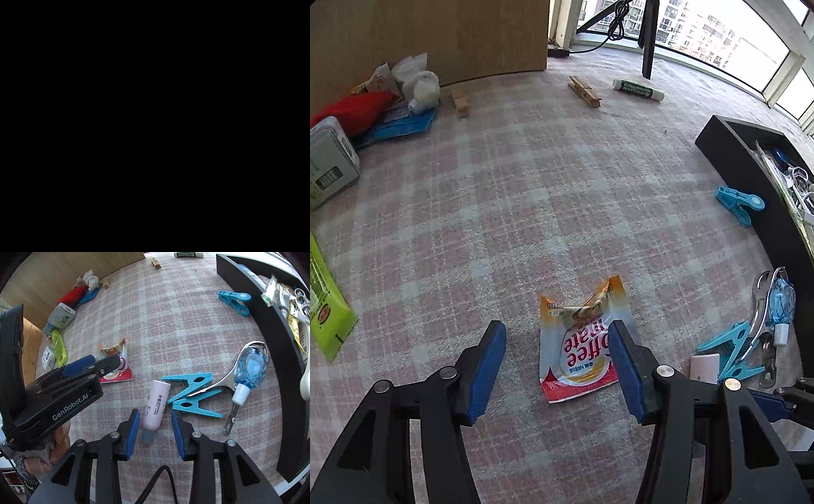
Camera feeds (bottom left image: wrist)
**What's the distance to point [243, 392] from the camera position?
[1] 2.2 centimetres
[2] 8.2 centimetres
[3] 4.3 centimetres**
[2] 8.2 centimetres

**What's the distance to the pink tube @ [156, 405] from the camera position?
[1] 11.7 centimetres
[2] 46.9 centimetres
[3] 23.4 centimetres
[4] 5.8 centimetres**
[1] 11.7 centimetres

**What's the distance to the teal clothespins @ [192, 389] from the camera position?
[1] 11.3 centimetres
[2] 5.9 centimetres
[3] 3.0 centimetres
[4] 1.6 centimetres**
[1] 11.3 centimetres

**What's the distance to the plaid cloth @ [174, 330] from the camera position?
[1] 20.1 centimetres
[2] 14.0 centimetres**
[2] 14.0 centimetres

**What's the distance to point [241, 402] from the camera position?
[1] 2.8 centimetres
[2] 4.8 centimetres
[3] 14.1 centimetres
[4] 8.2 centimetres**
[4] 8.2 centimetres

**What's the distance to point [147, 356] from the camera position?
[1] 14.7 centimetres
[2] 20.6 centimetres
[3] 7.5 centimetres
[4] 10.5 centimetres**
[1] 14.7 centimetres

